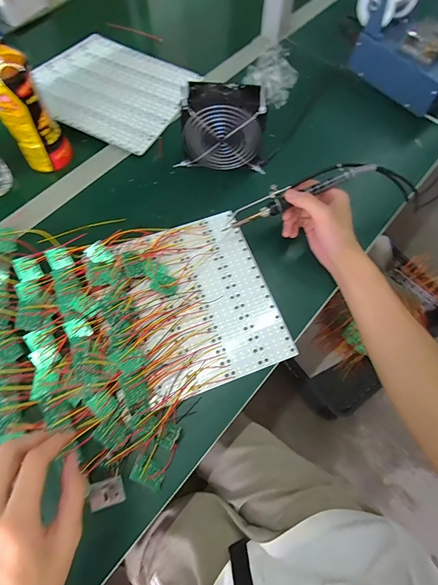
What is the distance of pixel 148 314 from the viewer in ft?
1.46

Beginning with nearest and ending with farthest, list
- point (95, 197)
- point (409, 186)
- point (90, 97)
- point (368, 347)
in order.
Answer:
1. point (368, 347)
2. point (409, 186)
3. point (95, 197)
4. point (90, 97)

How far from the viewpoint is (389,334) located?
40.3 cm

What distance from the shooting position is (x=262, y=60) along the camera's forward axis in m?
0.63

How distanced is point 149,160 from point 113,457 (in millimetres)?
439

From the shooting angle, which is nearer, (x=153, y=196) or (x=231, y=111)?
(x=231, y=111)

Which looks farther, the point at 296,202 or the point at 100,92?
the point at 100,92

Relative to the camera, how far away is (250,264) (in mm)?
478

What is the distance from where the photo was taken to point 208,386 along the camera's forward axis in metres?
0.41

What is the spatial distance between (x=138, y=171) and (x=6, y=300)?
0.28m

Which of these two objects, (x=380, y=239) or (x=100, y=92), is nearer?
(x=100, y=92)

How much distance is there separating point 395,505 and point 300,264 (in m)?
0.99

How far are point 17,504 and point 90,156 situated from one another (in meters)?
0.51

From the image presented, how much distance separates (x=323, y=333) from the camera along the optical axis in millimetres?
1233

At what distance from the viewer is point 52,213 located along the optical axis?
0.51 metres

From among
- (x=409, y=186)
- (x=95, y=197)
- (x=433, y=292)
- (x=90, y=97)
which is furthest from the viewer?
(x=433, y=292)

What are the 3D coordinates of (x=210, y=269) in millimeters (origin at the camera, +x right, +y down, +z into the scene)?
(-12, -33, 473)

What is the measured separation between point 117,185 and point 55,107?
193mm

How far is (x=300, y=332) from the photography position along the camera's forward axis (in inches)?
17.39

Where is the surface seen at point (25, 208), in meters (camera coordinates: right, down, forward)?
(-0.292, -0.127, 0.503)

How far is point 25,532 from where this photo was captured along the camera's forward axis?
22.9 cm

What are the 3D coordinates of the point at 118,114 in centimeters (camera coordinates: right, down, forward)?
(-17.6, -31.0, 58.2)

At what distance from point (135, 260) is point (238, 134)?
0.777 feet
